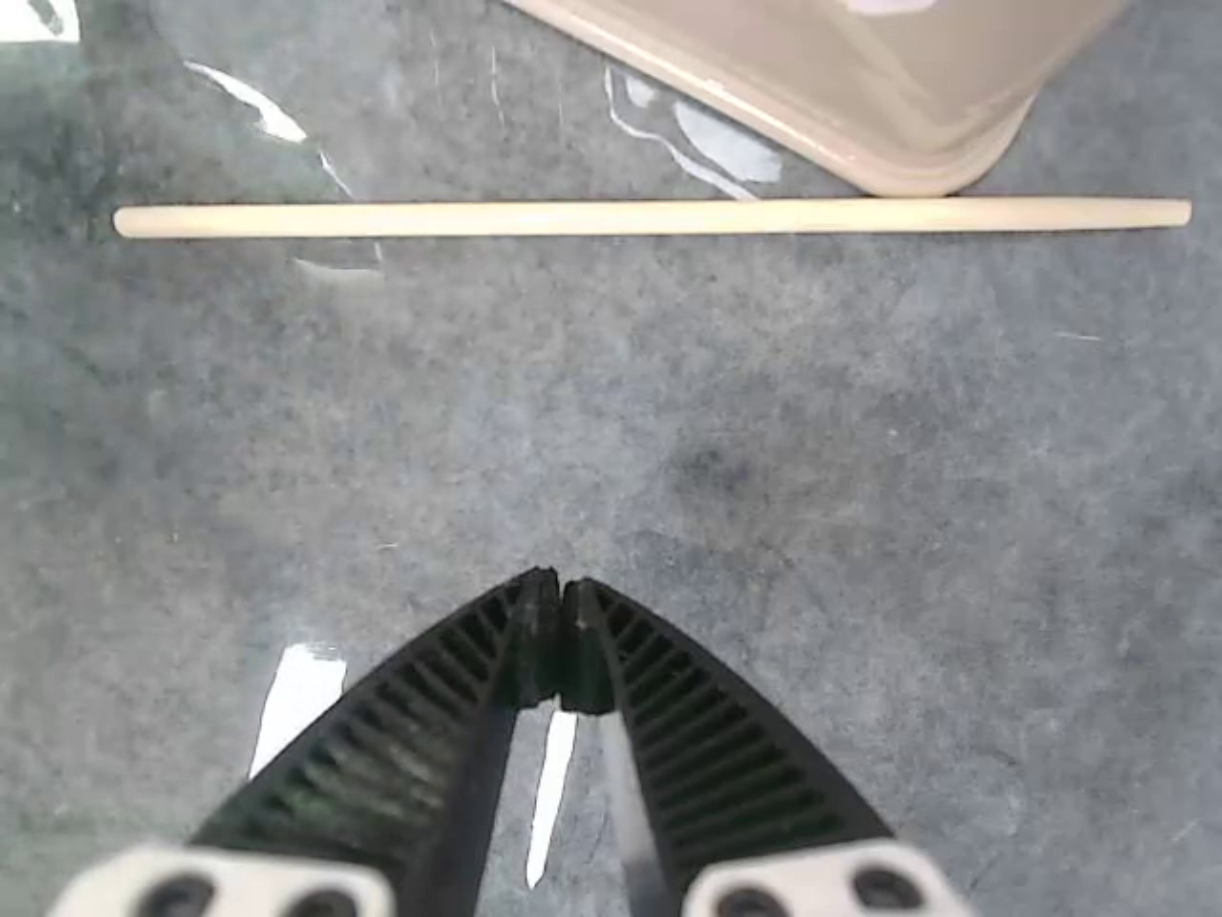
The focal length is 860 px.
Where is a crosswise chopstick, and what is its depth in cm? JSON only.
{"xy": [650, 220], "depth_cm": 16.1}
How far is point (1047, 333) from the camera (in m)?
0.15
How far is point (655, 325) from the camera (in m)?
0.16
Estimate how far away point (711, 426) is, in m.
0.16
